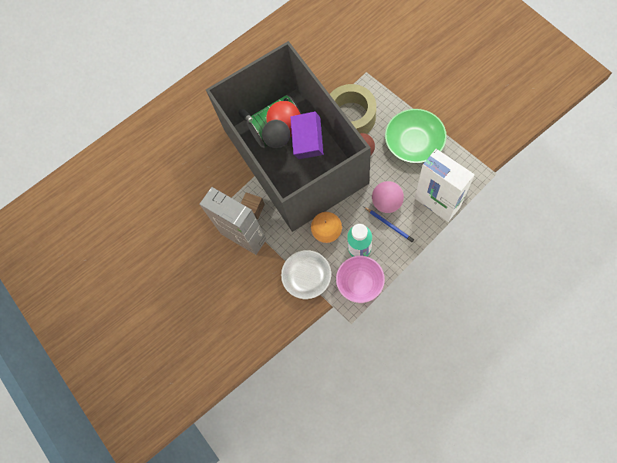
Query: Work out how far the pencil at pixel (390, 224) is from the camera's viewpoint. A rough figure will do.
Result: About 121 centimeters.
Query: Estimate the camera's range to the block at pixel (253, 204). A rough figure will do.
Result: About 122 centimeters.
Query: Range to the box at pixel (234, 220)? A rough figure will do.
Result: About 106 centimeters.
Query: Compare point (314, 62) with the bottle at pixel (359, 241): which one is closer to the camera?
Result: The bottle at pixel (359, 241).
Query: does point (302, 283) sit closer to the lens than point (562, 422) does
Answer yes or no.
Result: Yes.
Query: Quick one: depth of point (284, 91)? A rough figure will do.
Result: About 132 centimeters.
